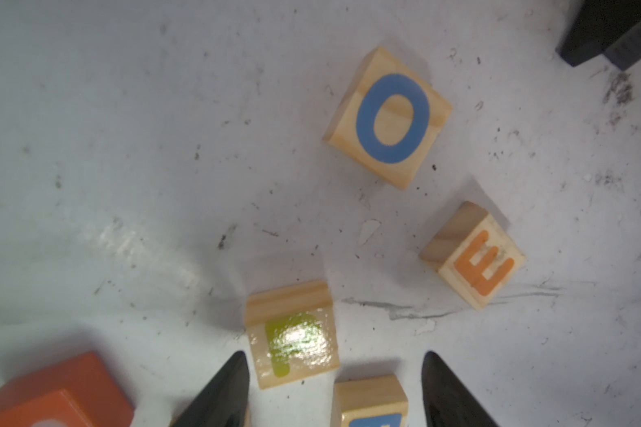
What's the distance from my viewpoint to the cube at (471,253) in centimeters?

Approx. 10 cm

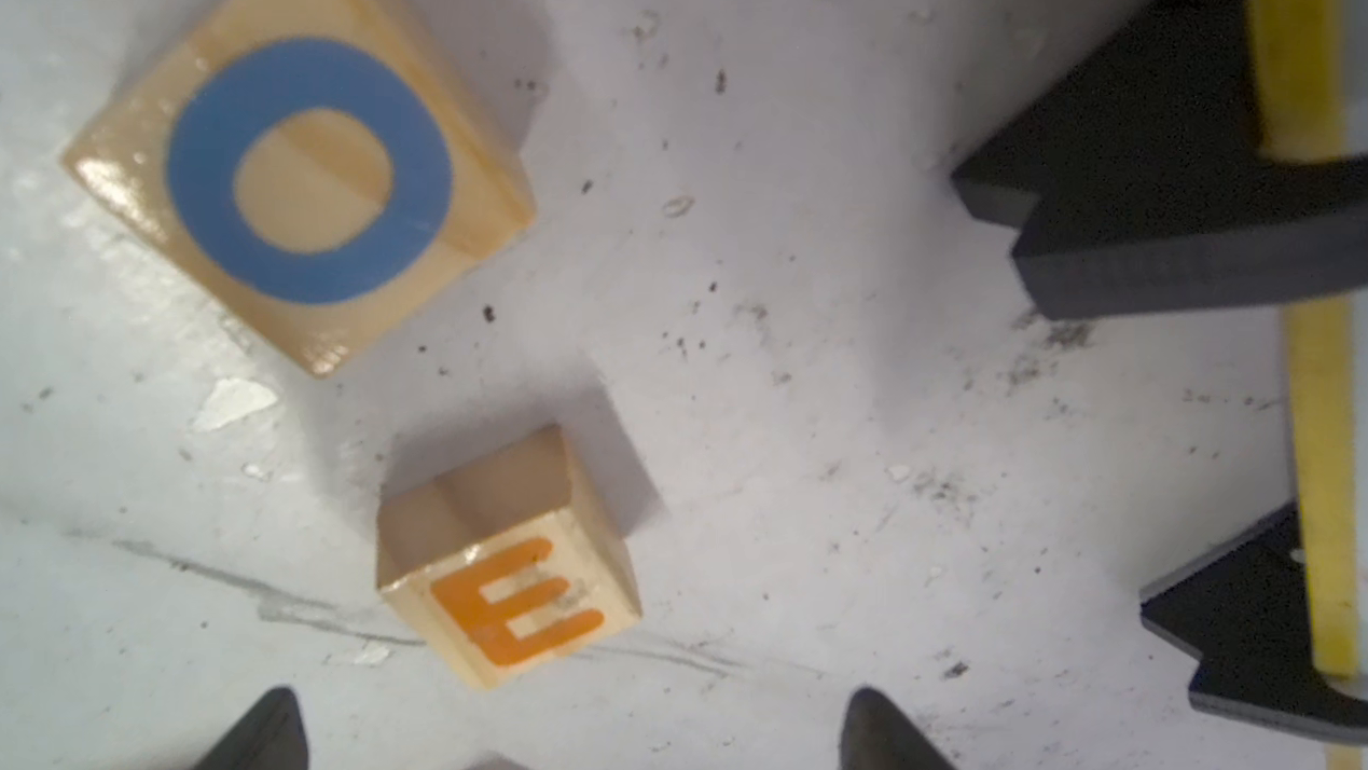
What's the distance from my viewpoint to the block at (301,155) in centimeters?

Approx. 6 cm

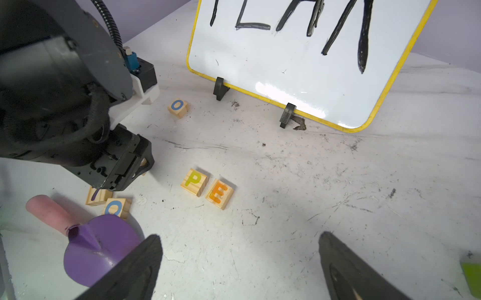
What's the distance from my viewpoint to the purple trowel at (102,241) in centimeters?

Approx. 21 cm

